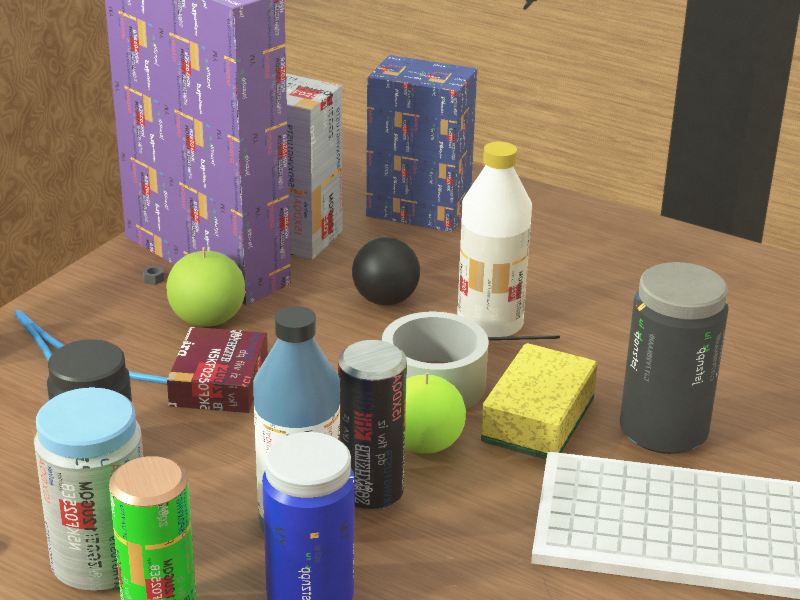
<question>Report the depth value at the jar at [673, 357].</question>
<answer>121 centimeters</answer>
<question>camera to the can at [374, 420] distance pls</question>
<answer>115 centimeters</answer>
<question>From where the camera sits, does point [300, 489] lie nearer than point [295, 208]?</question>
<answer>yes</answer>
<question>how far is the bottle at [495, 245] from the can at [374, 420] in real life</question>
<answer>28 centimeters</answer>
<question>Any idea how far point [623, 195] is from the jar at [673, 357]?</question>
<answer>248 centimeters</answer>
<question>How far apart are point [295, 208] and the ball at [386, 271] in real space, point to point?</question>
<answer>15 centimeters</answer>
